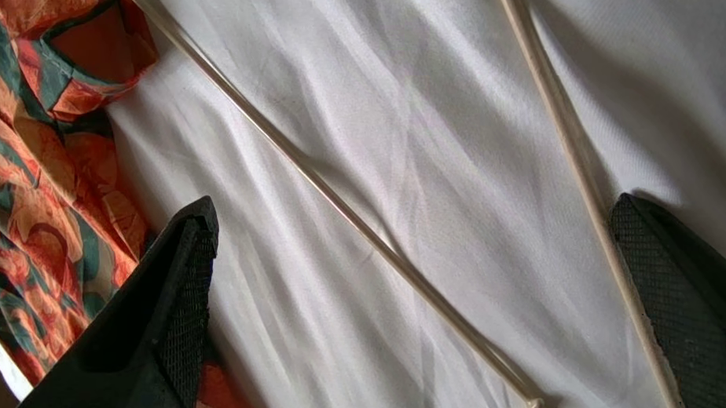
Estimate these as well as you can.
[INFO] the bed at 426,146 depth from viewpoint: 16.4 cm
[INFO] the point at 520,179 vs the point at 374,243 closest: The point at 520,179
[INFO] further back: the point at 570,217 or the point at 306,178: The point at 306,178
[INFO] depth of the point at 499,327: 17.1 cm
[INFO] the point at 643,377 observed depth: 14.2 cm
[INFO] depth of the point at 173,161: 27.1 cm
